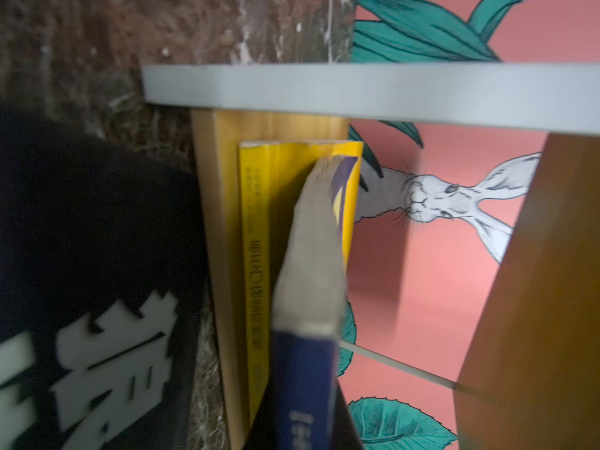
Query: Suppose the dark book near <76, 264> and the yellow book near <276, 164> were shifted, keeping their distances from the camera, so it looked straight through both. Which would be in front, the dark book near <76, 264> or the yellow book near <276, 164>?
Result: the dark book
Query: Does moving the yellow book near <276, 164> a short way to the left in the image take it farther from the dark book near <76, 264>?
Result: no
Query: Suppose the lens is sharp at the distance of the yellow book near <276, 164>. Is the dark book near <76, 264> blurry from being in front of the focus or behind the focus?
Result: in front of the focus
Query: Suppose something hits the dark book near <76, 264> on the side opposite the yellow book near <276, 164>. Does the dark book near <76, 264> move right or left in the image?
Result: right
